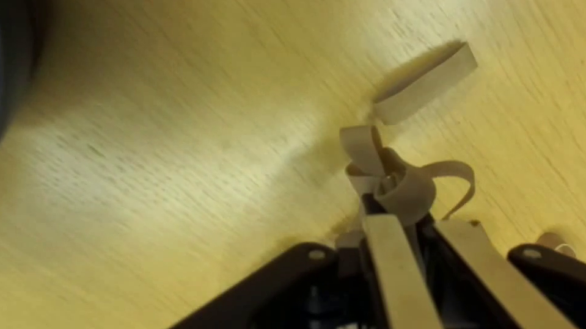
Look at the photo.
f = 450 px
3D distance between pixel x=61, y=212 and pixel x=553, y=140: 277 mm.
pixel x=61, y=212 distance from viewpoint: 258 mm.
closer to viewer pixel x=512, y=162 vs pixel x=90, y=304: Pixel x=512, y=162.
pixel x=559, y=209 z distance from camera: 258 mm.
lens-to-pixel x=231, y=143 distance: 242 mm.
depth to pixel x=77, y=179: 250 mm.
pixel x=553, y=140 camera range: 241 mm.
